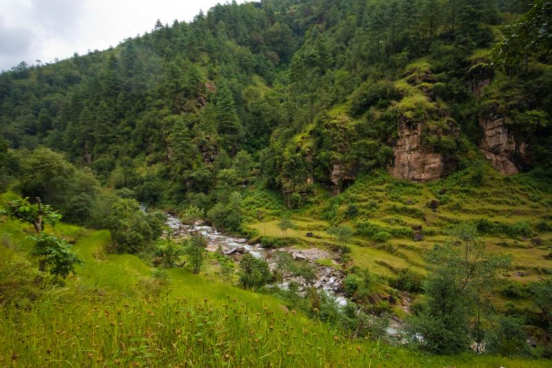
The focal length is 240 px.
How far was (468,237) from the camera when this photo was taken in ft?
54.0

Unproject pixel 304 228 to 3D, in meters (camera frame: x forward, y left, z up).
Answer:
(39.44, -4.76, -7.46)

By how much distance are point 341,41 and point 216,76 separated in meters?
41.3

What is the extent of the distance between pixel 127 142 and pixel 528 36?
83375 millimetres

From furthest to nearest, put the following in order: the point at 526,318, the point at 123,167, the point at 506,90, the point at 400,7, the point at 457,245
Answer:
the point at 123,167
the point at 400,7
the point at 506,90
the point at 457,245
the point at 526,318

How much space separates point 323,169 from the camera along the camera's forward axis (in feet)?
154

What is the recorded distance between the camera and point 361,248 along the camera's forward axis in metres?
32.2

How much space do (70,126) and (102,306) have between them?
102 m

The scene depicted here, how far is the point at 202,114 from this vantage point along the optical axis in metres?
65.1

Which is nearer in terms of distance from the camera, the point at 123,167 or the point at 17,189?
the point at 17,189

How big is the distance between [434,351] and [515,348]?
18.6 feet

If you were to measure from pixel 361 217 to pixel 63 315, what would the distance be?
37045 millimetres

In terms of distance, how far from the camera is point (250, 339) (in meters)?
2.79

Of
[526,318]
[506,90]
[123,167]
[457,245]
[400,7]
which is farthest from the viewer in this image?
[123,167]

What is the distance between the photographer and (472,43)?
42.0m

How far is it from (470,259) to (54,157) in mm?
37416

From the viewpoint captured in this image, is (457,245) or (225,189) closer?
(457,245)

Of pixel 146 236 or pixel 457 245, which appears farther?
pixel 457 245

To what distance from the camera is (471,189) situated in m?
33.8

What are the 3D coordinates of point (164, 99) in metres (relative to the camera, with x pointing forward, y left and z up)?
(71.81, 33.76, 25.71)

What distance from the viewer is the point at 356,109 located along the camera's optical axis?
156 ft

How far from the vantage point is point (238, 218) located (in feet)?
140

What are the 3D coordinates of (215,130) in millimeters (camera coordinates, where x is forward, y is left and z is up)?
(63469, 16167, 14227)
